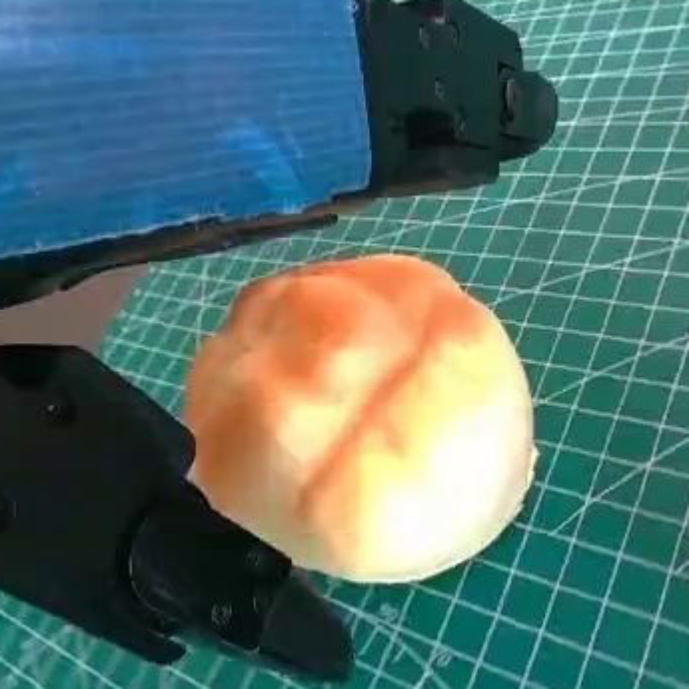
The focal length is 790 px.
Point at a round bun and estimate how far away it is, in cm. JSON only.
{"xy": [366, 412], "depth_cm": 14.7}
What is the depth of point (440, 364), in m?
0.150
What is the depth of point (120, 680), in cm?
18.9
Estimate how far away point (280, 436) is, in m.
0.149
